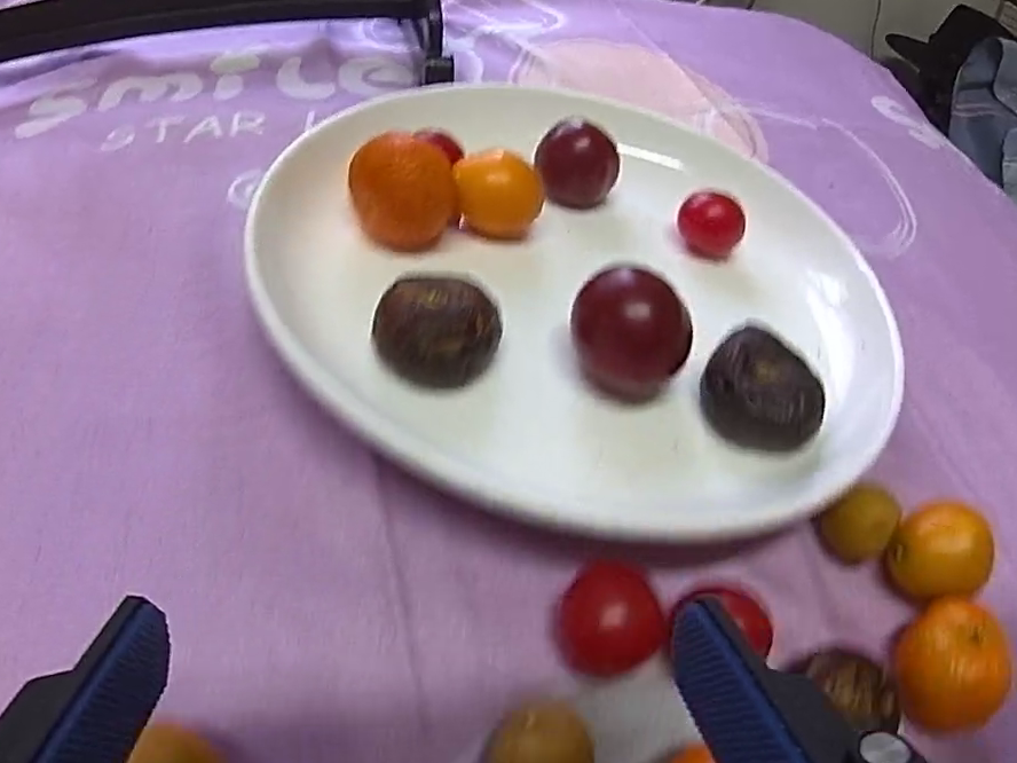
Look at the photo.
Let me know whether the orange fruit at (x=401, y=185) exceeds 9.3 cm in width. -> no
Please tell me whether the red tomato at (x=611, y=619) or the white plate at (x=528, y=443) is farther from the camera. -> the white plate
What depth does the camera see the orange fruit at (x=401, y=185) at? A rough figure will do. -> 25 cm
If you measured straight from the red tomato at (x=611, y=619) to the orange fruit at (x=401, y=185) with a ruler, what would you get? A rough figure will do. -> 17 cm
